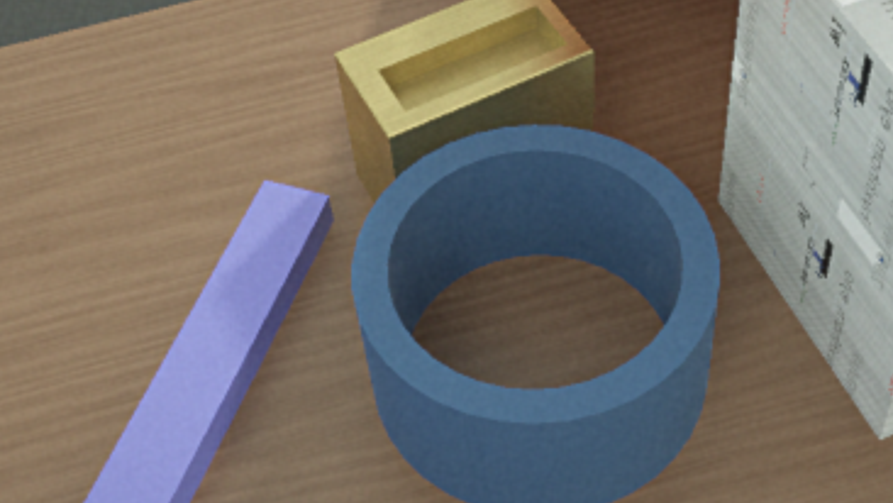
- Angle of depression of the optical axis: 53 deg
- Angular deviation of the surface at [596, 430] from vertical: 0 deg
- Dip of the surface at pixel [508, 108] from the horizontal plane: 90 deg
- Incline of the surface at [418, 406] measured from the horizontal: 90 deg
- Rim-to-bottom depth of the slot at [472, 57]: 0.3 inches
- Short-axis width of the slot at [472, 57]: 0.7 inches
